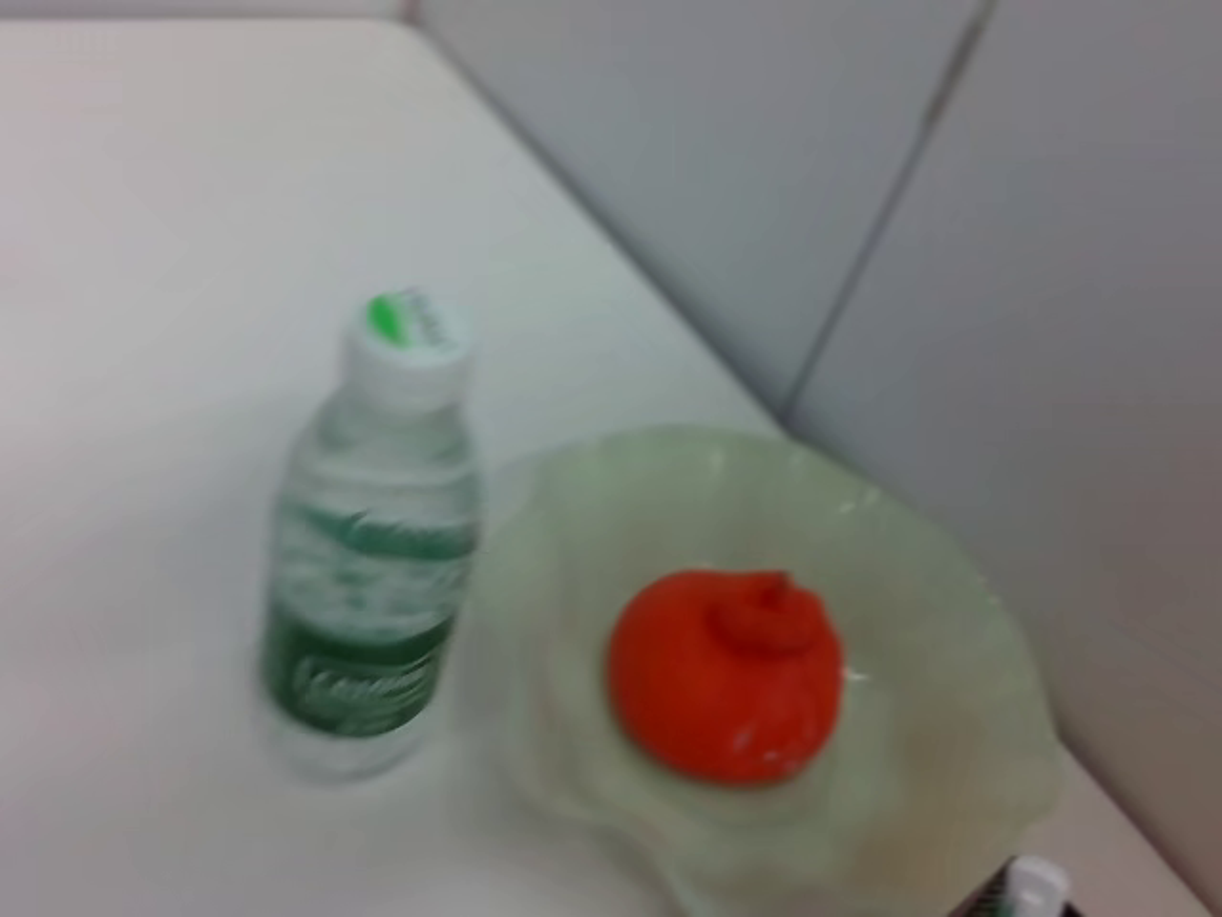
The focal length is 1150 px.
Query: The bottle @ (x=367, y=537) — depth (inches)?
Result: 12.5 inches
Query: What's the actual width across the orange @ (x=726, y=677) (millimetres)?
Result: 87 millimetres
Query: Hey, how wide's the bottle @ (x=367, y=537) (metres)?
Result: 0.057 metres
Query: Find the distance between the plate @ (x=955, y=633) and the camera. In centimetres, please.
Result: 46.2 centimetres
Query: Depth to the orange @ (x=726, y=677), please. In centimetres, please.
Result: 40.4 centimetres
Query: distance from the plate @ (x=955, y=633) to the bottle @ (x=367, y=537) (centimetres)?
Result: 25.3 centimetres
